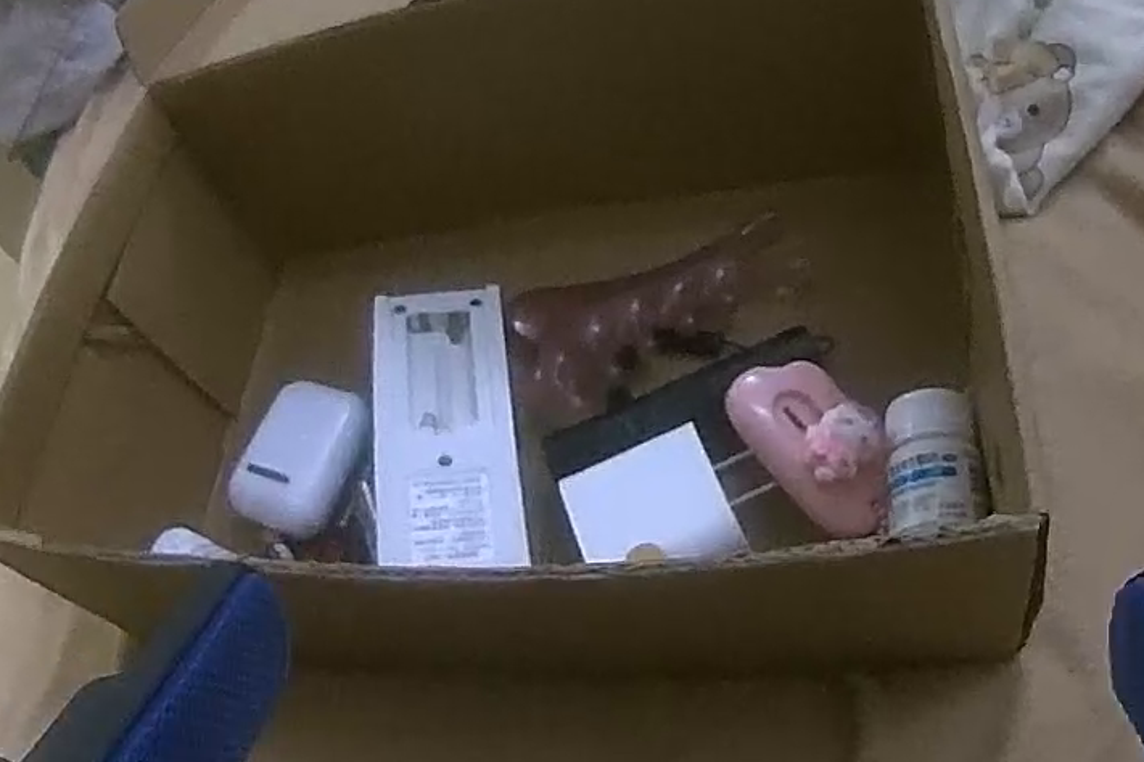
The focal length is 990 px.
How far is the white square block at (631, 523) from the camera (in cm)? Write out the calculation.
Physical size ≈ 4.1 cm
Endpoints: (578, 547), (719, 485)
Apparent size = √((719 − 578)² + (547 − 485)²) = 154 px
Distance = focal length × physical size ÷ apparent size = 990 × 4.1 ÷ 154 = 26.4 cm
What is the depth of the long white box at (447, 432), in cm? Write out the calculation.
Physical size ≈ 4.4 cm
Endpoints: (372, 439), (515, 426)
Apparent size = √((515 − 372)² + (439 − 426)²) = 144 px
Distance = focal length × physical size ÷ apparent size = 990 × 4.4 ÷ 144 = 30.2 cm
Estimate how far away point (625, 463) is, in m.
0.27
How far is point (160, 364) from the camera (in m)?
0.31
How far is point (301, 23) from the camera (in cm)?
30.5
